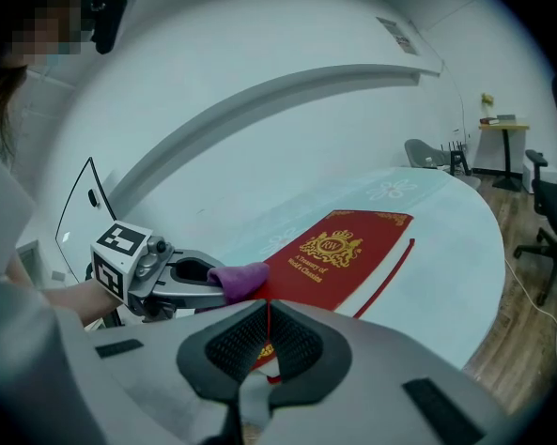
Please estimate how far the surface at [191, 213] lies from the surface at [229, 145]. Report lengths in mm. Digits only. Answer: 533
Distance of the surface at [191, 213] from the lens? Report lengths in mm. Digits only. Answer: 902
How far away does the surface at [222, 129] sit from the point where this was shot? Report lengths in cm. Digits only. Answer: 79.3
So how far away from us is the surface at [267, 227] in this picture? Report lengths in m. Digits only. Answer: 0.622
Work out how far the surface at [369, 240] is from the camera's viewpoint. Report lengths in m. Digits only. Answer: 0.167
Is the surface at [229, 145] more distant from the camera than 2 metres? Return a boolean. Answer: false
